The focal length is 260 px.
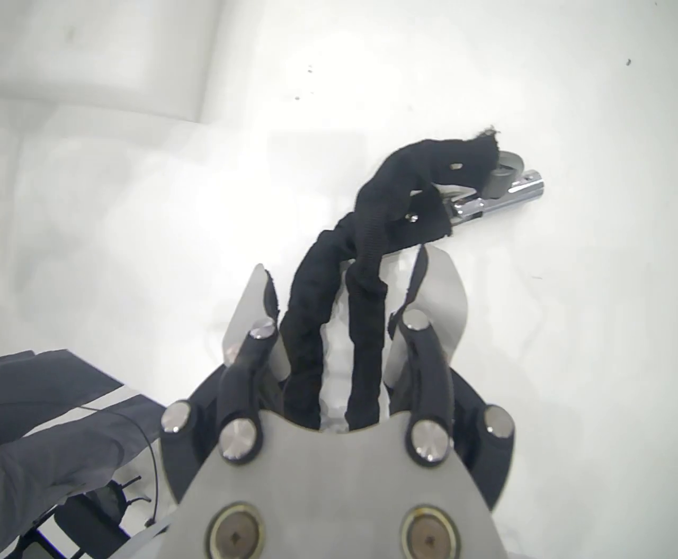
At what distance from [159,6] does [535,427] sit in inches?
14.37

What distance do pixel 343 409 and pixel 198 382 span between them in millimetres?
128

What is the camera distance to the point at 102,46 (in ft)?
0.401

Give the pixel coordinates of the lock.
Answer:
(371, 232)

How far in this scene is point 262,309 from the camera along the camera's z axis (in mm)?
100

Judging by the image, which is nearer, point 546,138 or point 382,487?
point 382,487

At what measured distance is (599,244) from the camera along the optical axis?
0.503ft

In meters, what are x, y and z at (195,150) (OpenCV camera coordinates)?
(-0.104, -0.087, 0.180)

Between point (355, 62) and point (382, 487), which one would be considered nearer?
point (382, 487)

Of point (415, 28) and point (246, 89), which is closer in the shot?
point (415, 28)

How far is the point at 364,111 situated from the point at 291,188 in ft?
0.224

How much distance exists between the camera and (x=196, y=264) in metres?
0.197

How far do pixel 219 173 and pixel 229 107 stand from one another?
4.6 cm

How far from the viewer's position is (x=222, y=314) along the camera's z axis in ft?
0.660

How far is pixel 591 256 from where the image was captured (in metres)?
0.155

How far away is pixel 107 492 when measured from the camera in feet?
4.317

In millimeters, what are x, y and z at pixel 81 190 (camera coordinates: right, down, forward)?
(-219, -67, 200)

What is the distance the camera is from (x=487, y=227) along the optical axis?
0.162 metres
